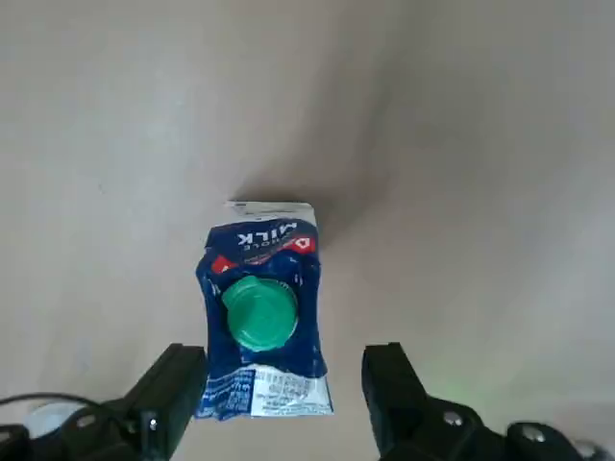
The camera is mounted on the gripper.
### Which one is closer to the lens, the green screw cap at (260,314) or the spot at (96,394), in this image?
green screw cap at (260,314)

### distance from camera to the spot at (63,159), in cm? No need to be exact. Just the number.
32

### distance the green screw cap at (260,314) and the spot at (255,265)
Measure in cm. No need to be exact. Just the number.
2

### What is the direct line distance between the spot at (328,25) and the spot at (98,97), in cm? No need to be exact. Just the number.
20

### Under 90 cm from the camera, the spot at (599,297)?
yes

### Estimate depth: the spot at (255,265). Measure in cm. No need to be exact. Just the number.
17

